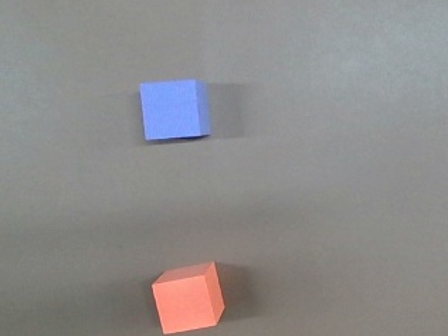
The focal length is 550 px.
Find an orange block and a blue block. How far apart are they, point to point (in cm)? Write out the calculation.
Orange block: pixel (186, 292), depth ≈ 61.7 cm
Blue block: pixel (176, 105), depth ≈ 58.0 cm
Difference across the image ≈ 20.4 cm
Depth difference = 61.7 − 58.0 = 3.7 cm
Straight-line distance = √(difference across the image² + depth difference²) = √(20.4² + 3.7²) = 20.7 cm
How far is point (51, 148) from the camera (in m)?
0.66
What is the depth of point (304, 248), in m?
0.67
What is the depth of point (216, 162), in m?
0.66
